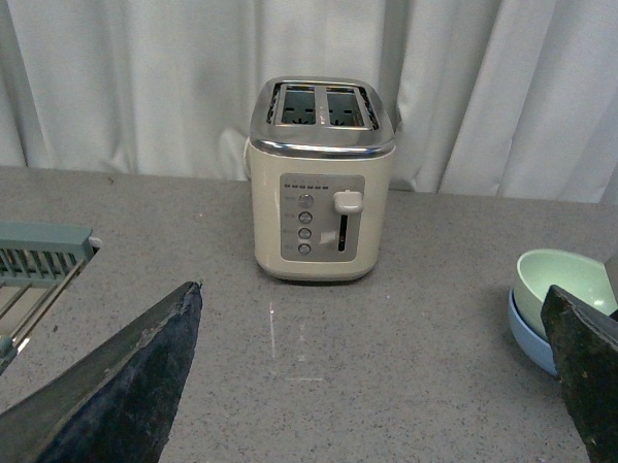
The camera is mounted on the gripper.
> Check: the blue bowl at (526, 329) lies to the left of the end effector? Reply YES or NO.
NO
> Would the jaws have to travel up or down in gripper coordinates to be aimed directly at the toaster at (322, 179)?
down
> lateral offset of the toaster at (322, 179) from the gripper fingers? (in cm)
left: 1.7 centimeters
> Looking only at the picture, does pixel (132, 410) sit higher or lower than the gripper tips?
lower
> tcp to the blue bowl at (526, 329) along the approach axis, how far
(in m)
approximately 0.203 meters
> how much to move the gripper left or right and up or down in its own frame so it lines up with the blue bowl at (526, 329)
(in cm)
right: 17.5 centimeters; down: 21.4 centimeters
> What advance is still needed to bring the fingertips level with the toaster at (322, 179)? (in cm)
approximately 29.2 centimeters
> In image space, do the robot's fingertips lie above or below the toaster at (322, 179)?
below
